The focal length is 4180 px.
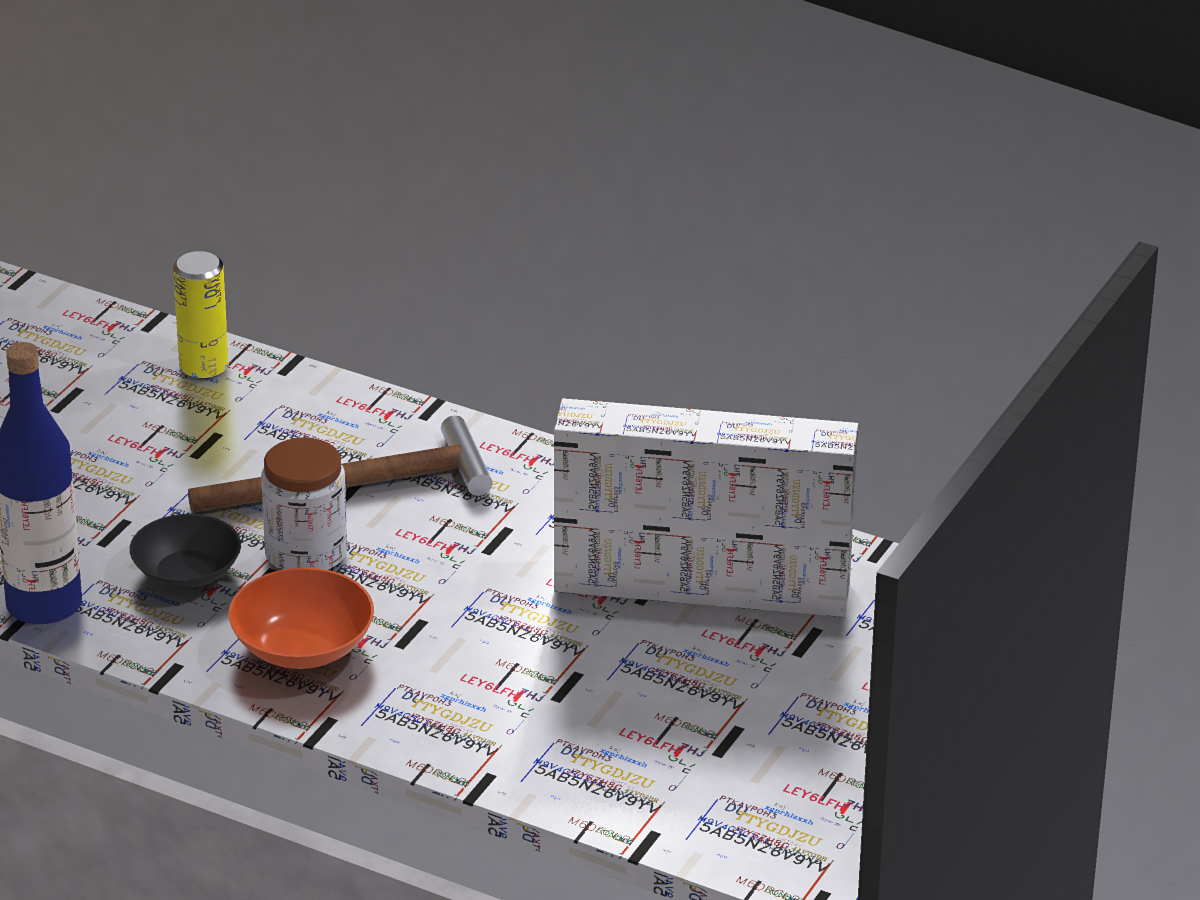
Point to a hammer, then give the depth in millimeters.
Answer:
(372, 470), 4313 millimeters

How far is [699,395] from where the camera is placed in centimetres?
611.4

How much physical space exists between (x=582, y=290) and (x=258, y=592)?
226.8 centimetres

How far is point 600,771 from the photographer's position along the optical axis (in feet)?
12.975

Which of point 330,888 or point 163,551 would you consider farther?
point 163,551

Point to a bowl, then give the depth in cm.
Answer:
[185,550], 422.6 cm

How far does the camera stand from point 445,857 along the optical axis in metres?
5.276

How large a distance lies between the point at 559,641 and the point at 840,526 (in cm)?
29.9

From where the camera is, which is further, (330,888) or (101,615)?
(101,615)

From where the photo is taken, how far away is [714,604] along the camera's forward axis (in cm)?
416.3

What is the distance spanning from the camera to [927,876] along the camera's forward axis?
3825 millimetres

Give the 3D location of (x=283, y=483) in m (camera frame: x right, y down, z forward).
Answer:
(-0.314, 0.033, 4.137)

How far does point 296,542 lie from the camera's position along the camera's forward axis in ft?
13.683

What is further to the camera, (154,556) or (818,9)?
(818,9)

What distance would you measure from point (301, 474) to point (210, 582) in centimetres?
14.6

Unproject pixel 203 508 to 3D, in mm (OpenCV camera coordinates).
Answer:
(-406, 60, 4276)

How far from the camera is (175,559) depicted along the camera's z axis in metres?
4.214

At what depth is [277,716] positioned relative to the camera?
4.018 metres

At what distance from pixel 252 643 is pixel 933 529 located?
82.8cm
